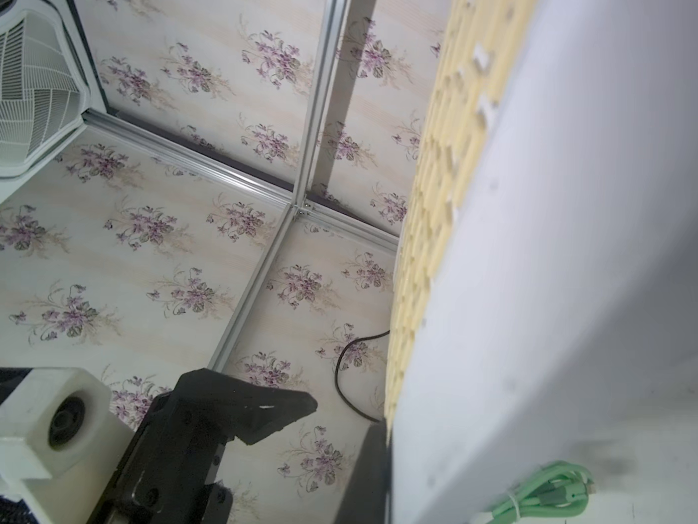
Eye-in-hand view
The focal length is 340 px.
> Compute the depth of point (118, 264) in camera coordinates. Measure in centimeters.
The distance between the lens and point (118, 264) is 82.6 centimeters.
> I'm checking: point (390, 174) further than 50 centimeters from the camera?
Yes
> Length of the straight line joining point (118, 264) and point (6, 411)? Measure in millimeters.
Point (118, 264) and point (6, 411) sit about 777 millimeters from each other.
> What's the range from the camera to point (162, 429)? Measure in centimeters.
In camera coordinates, point (162, 429) has a depth of 21.7 centimeters.
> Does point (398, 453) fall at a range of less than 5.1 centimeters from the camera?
No
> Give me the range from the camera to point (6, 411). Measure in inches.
From the lens, point (6, 411) is about 5.9 inches away.
